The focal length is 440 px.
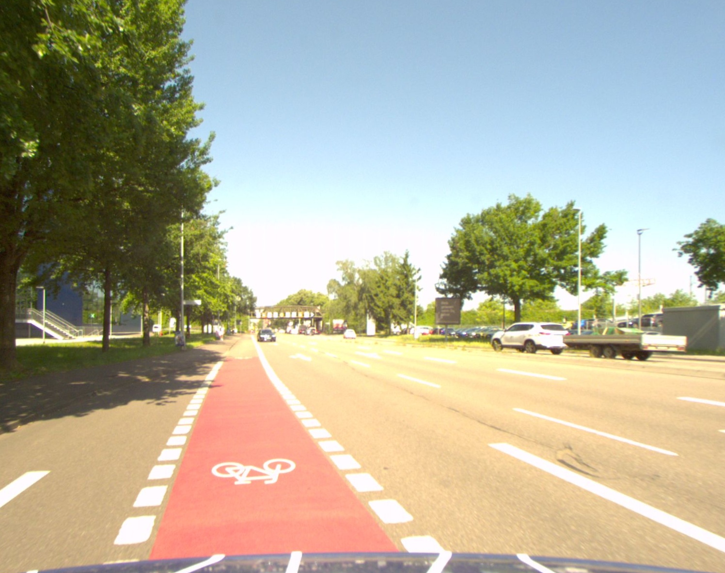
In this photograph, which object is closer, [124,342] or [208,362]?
[208,362]

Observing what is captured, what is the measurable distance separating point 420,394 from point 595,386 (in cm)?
475

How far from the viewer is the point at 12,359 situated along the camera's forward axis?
41.0 feet

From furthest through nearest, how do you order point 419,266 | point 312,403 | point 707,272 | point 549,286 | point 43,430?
1. point 419,266
2. point 549,286
3. point 707,272
4. point 312,403
5. point 43,430

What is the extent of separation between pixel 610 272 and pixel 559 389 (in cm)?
3369

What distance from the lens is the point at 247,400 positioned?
9749mm

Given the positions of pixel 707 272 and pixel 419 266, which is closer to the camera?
pixel 707 272

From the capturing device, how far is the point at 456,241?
139 ft

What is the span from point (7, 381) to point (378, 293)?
219 feet

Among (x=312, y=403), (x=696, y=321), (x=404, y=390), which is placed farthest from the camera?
(x=696, y=321)

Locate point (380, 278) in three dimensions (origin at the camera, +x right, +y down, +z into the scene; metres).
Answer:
(2.46, -1.05, 77.25)

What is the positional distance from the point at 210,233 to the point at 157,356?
12.1 meters

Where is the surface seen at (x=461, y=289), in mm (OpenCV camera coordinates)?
(9625, 490, 47234)

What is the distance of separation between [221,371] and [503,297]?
3443cm

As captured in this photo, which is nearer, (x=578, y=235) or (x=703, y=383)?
(x=703, y=383)

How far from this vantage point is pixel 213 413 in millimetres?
8292

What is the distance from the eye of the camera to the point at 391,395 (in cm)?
1040

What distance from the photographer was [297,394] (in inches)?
418

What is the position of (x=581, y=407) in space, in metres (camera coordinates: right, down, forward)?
(4.12, 2.38, 9.07)

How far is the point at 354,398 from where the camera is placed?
396 inches

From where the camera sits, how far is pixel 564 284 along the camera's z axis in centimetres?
4232

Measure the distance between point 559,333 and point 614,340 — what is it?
348cm

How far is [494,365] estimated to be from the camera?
696 inches
